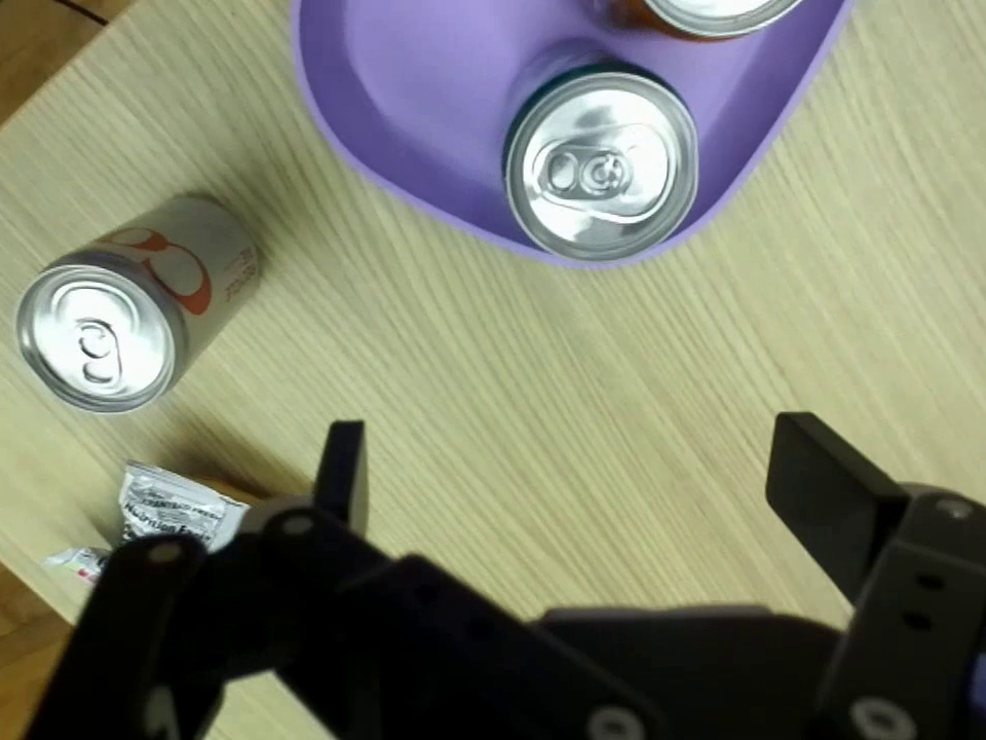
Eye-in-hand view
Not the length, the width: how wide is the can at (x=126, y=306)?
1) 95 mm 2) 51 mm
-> 2
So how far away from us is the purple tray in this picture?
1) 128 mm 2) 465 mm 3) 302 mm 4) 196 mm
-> 3
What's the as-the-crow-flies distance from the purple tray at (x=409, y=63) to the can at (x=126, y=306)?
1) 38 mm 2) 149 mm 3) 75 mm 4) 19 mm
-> 2
